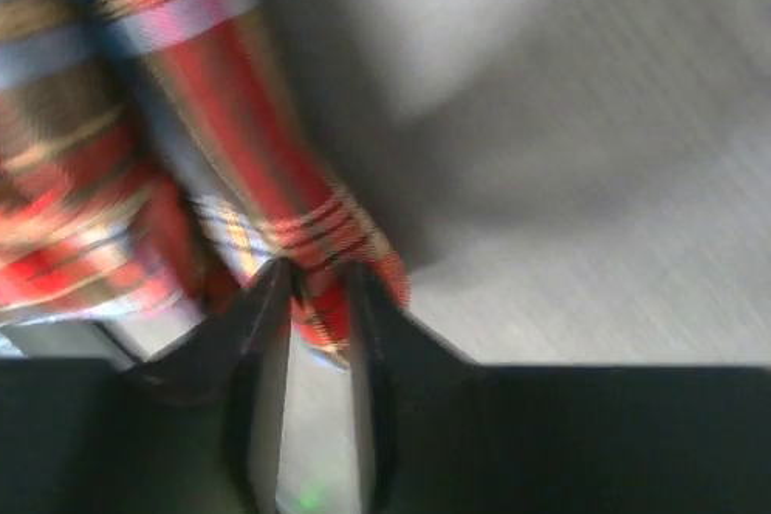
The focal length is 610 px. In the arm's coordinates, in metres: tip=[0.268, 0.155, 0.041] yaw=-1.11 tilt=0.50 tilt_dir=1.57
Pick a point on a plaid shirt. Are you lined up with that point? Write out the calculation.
Plaid shirt: pixel (110, 163)
Spot straight below the gripper: (316, 273)
Gap right in the image ~ -0.048 m
Gap up in the image ~ 0.024 m
Image right, in the arm's axes = (cos(yaw), sin(yaw)) = (cos(-1.11), sin(-1.11)) = (0.445, -0.896)
Image up, in the arm's axes = (-sin(yaw), cos(yaw)) = (0.896, 0.445)
Move = gap right * image right + gap up * image up = -0.048 * (0.445, -0.896) + 0.024 * (0.896, 0.445) = (0.000, 0.054) m
New position = tip + move = (0.268, 0.155) + (0.000, 0.054) = (0.268, 0.209) m
Distance to move = sqrt(0.000**2 + 0.054**2) = 0.054 m
Lined up (within 0.02 m)? 0.054 >= 0.02, so no
